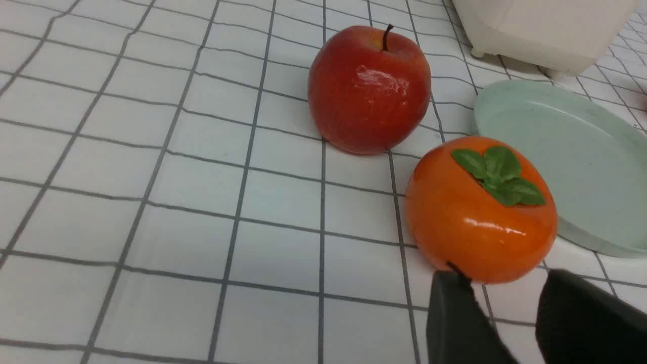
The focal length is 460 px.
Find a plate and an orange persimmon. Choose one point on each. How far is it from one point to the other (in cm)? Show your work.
Plate: pixel (585, 148), depth ≈ 39.2 cm
Orange persimmon: pixel (481, 211), depth ≈ 21.9 cm
Difference across the image ≈ 15.3 cm
Depth difference = 39.2 - 21.9 = 17.3 cm
Total distance = √(difference across the image² + depth difference²) = √(15.3² + 17.3²) = 23.1 cm
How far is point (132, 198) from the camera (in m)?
0.233
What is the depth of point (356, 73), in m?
0.258
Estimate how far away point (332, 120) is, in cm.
27.6
